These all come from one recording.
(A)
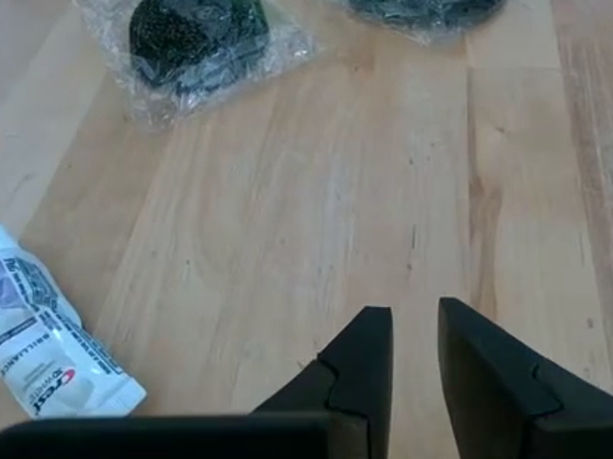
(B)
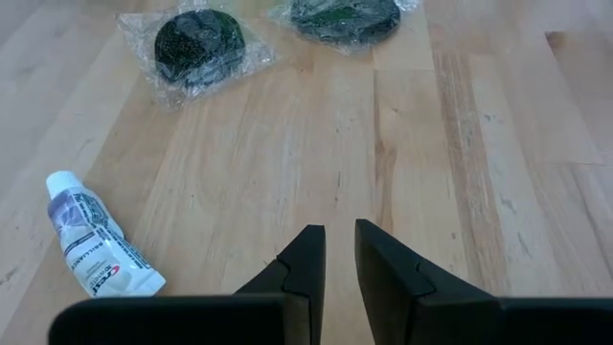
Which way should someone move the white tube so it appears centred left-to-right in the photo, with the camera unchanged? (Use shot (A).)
right

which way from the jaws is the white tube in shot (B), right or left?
left

